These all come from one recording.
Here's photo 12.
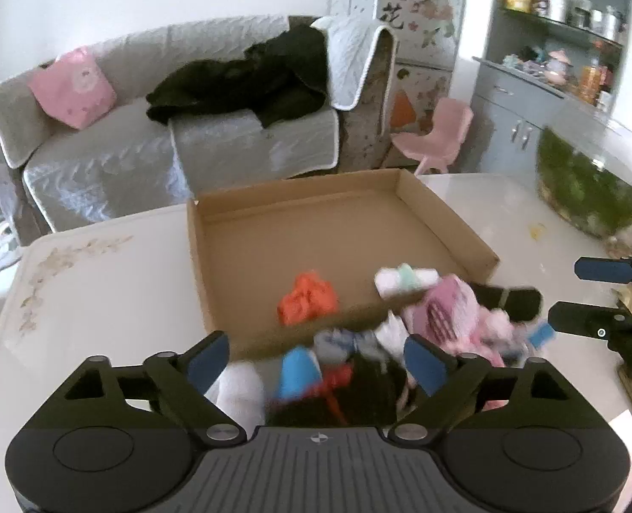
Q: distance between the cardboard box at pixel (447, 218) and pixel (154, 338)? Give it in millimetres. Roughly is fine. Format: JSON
{"estimate_mm": 385}
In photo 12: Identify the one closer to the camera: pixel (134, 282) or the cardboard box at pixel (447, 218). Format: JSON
{"estimate": "pixel (134, 282)"}
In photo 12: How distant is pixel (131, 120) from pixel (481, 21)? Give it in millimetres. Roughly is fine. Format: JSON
{"estimate_mm": 1556}
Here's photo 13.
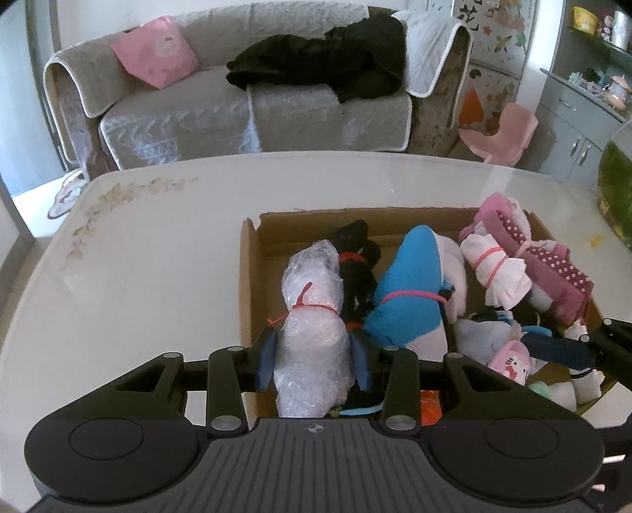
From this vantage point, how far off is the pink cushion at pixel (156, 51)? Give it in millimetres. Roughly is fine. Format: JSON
{"estimate_mm": 884}
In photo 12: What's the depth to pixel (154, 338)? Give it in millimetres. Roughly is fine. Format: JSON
{"estimate_mm": 285}
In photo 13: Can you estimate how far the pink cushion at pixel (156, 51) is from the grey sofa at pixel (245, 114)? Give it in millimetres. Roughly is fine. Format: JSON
{"estimate_mm": 619}
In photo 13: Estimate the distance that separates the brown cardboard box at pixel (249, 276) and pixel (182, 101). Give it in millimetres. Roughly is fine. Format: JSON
{"estimate_mm": 983}
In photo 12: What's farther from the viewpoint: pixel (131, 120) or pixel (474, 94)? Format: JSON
{"estimate": "pixel (474, 94)"}
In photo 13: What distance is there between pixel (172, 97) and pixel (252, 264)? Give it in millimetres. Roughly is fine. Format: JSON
{"estimate_mm": 1036}
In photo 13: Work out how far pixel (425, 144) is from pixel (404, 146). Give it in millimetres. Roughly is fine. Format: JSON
{"estimate_mm": 121}
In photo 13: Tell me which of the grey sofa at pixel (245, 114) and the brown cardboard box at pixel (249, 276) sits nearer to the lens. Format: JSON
{"estimate": "brown cardboard box"}
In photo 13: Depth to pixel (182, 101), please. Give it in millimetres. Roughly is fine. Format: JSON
{"estimate_mm": 855}
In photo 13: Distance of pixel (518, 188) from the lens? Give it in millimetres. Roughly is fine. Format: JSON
{"estimate_mm": 415}
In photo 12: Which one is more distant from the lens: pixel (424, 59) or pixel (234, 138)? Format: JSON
{"estimate": "pixel (424, 59)"}
